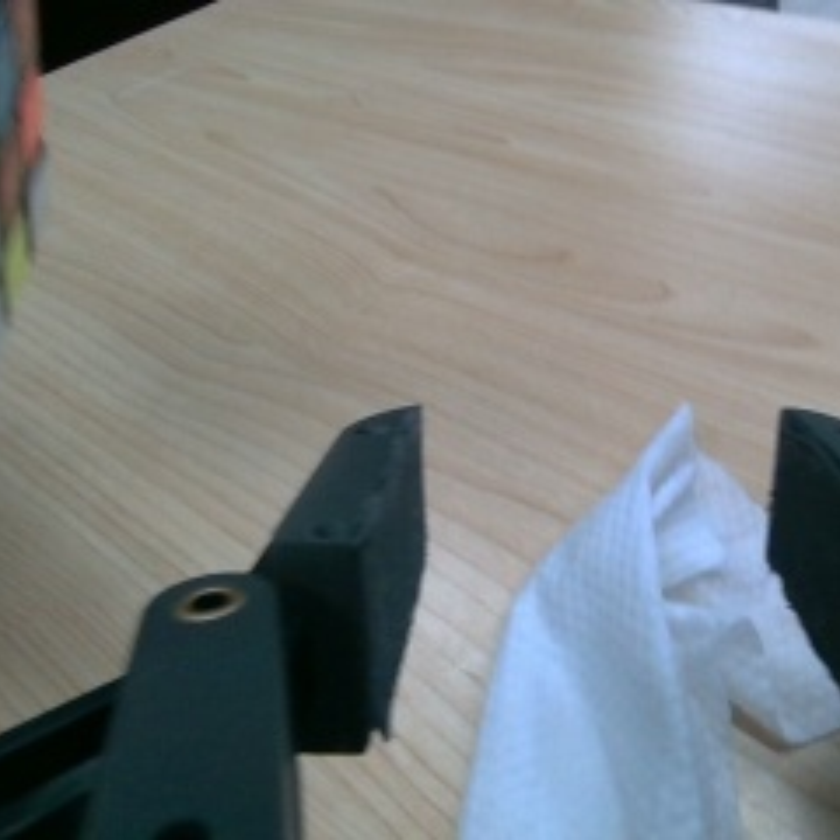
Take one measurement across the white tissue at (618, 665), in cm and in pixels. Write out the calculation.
Actual span ≈ 5.9 cm
Endpoints: (532, 579), (732, 779)
Apparent span = √((732 - 532)² + (779 - 579)²) = 283 px
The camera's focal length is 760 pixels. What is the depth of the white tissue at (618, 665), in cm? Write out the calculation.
Distance from the camera = focal length · actual span / apparent span = 760 · 5.9 / 283 = 15.8 cm
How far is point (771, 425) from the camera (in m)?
0.213
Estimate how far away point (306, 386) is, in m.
0.242
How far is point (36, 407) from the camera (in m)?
0.247
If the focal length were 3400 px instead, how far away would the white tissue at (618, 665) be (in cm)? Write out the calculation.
Distance from the camera = focal length · actual span / apparent span = 3400 · 5.9 / 283 = 70.9 cm
